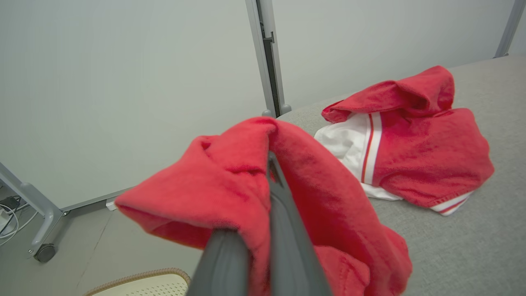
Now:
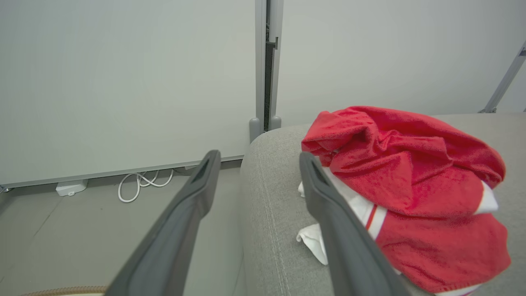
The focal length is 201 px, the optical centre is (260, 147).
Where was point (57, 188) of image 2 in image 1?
[107, 204]
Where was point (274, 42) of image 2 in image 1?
[270, 37]
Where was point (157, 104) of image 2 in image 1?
[178, 114]
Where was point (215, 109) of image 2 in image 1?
[229, 109]
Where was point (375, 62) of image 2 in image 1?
[370, 34]
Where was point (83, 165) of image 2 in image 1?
[125, 180]
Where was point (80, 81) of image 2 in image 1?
[112, 106]
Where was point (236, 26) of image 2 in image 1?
[234, 30]
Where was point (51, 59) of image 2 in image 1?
[85, 93]
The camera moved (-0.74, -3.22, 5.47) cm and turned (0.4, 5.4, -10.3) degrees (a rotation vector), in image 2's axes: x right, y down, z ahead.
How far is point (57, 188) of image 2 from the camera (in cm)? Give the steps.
In image 1: (107, 204)
Lens distortion: too large to triangulate
Depth ≈ 71.2 cm
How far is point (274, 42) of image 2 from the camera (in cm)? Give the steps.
In image 1: (270, 37)
Lens distortion: small
Without the rotation = (270, 37) rotated by (-0.4, -5.4, 10.3) degrees = (270, 41)
Parallax in x = 270 - 274 = -4 px, too small to triangulate
Depth ≈ 58.1 cm
